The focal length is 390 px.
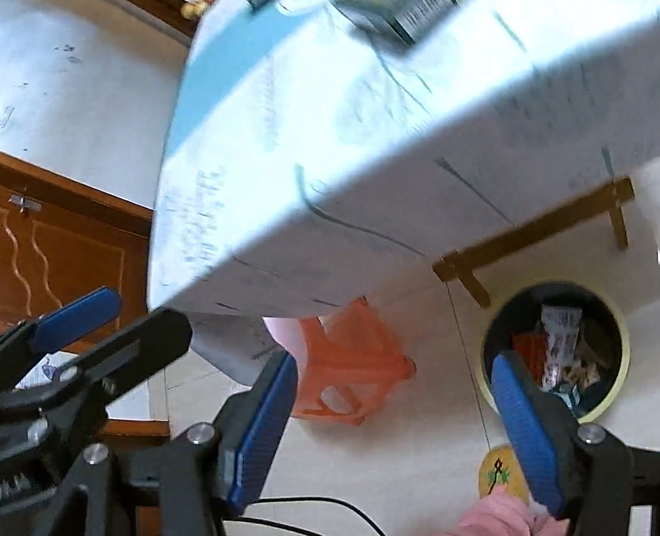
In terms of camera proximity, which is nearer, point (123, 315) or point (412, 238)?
point (412, 238)

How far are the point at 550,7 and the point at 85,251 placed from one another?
2.293m

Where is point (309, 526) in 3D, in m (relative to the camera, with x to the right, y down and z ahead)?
(-0.096, 0.789, 0.989)

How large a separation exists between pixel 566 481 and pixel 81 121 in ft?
8.683

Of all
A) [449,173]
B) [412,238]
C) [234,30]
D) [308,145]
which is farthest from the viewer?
[234,30]

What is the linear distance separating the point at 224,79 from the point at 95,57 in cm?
259.3

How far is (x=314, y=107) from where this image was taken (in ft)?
0.899

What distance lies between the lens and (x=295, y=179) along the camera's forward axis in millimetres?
266

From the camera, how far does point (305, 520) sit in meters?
1.006

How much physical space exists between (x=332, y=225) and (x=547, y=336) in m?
0.519

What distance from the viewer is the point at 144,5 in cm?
243.0

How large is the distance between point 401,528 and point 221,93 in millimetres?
988

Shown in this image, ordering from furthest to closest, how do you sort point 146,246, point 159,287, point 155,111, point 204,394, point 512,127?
point 155,111, point 146,246, point 204,394, point 159,287, point 512,127

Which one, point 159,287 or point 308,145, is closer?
point 308,145

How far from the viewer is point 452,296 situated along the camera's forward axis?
2.821 ft

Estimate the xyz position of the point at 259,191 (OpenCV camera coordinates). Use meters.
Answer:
(-0.056, -0.059, 0.294)

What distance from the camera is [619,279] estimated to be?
0.599 m

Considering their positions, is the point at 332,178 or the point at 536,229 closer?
the point at 332,178

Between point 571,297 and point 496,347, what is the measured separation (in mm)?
151

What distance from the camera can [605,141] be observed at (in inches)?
7.92

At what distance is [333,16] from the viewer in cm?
29.9

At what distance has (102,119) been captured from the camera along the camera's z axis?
2044mm

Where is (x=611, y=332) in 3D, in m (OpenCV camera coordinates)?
(0.440, 0.109, 0.485)
